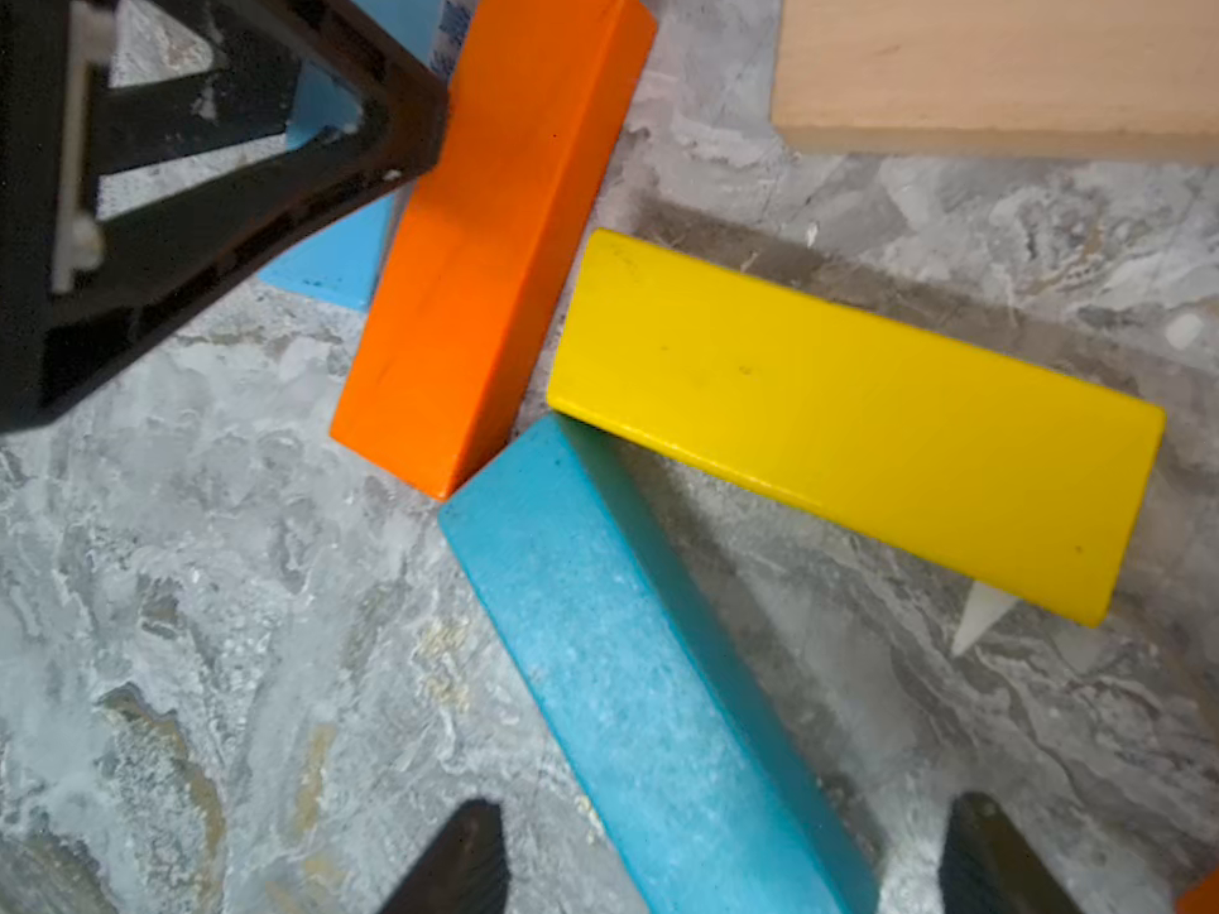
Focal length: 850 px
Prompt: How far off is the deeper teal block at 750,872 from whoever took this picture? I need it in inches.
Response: 5.1 in.

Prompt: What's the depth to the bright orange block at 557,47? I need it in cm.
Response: 14.9 cm.

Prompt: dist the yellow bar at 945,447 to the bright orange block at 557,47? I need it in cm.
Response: 9.2 cm.

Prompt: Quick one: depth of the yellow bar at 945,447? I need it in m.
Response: 0.123 m.

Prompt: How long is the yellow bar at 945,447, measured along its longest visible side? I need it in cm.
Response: 9.0 cm.

